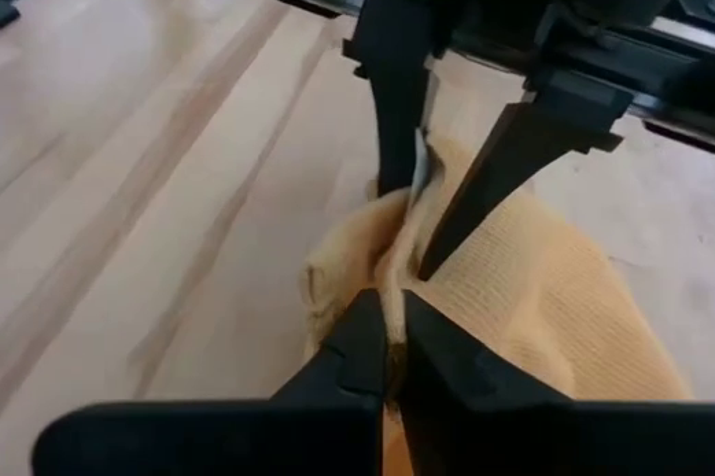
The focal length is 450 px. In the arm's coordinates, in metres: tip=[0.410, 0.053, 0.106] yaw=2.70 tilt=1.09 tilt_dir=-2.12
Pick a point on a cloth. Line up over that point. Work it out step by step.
Cloth: at (527, 286)
Spot straight below the gripper: (324, 440)
Offset right in the picture ≈ 0.097 m
Offset up in the picture ≈ 0.070 m
Picture right, in the arm's axes = (cos(yaw), sin(yaw)) = (cos(2.70), sin(2.70)) = (-0.904, 0.427)
Picture up, in the arm's axes = (-sin(yaw), cos(yaw)) = (-0.427, -0.904)
Move = offset right × picture right + offset up × picture up = 0.097 × (-0.904, 0.427) + 0.070 × (-0.427, -0.904) = (-0.118, -0.022) m
Goal = tip + move = (0.410, 0.053) + (-0.118, -0.022) = (0.292, 0.031) m
Distance to move = √((-0.118)² + (-0.022)²) = 0.120 m
Lined up to begin with (within 0.02 m)? 0.120 ≥ 0.02, so no
